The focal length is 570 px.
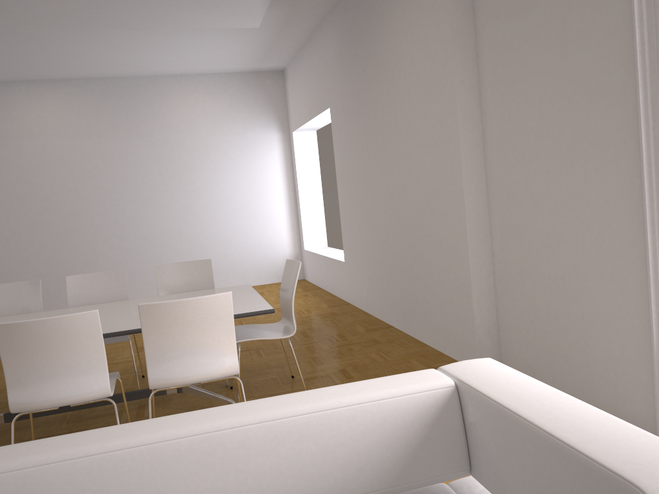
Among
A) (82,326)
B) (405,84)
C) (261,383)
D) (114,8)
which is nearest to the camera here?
(82,326)

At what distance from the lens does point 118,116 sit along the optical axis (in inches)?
347

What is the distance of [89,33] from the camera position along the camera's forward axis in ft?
21.6

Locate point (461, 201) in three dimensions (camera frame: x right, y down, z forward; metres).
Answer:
(0.95, -0.24, 4.09)

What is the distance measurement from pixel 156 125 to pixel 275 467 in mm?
8337

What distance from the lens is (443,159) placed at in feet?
14.1

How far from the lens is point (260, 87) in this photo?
9369 mm

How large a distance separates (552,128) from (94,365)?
2.83 metres

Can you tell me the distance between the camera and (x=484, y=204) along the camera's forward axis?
409 cm

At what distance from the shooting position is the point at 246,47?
7821mm

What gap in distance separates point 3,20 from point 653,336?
5.94 meters

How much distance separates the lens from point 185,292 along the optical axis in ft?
14.7

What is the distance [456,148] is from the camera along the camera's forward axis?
4073 mm

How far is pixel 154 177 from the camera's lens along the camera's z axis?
8.99 metres

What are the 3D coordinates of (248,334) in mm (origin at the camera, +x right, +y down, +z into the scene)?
(-555, 686, 3922)

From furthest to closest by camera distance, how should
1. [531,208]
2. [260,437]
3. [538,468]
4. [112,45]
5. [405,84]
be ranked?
1. [112,45]
2. [405,84]
3. [531,208]
4. [260,437]
5. [538,468]

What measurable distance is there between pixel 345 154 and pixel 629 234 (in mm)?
4118

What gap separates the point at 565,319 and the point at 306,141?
656 cm

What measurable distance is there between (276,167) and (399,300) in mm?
4627

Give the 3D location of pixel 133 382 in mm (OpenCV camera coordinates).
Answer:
(-1616, 1216, 4705)

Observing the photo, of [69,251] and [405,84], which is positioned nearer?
[405,84]

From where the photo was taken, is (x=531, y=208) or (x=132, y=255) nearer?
(x=531, y=208)

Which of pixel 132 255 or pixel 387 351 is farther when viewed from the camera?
pixel 132 255
